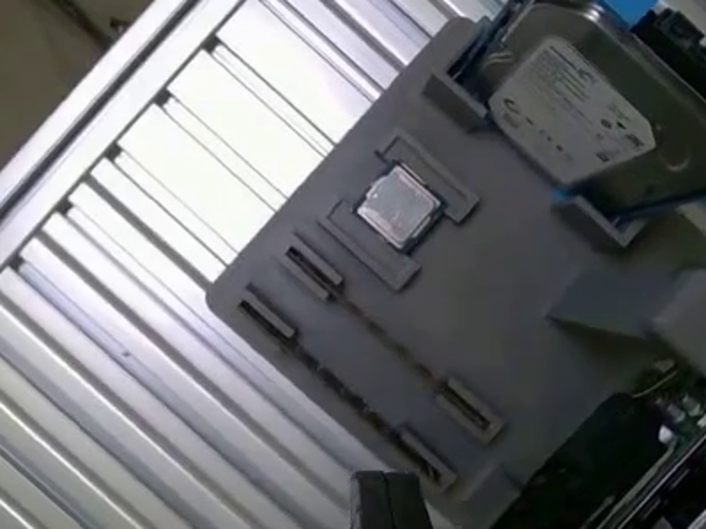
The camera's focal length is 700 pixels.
Q: How far off is the surface at (685,352) from whoever took this picture? Give it in cm. Just the number.
A: 24.0
Q: How far off is the surface at (538,319) from whoever took this picture? Give it in cm. Just the number.
A: 37.3
Q: How far off is the surface at (505,379) from whoever took this picture? Give it in cm. Just the number.
A: 37.2
Q: How far off is the surface at (259,197) from whoever took this picture? Give it in cm. Just the number.
A: 37.6
Q: How far off is the surface at (181,464) from whoever took this picture? Give it in cm. Just the number.
A: 37.3
Q: How far off is the surface at (499,174) from whoever took this picture? Give it in cm. Just the number.
A: 37.1
Q: Report the depth value at the surface at (85,177). Give it in cm. Just the number.
A: 37.4
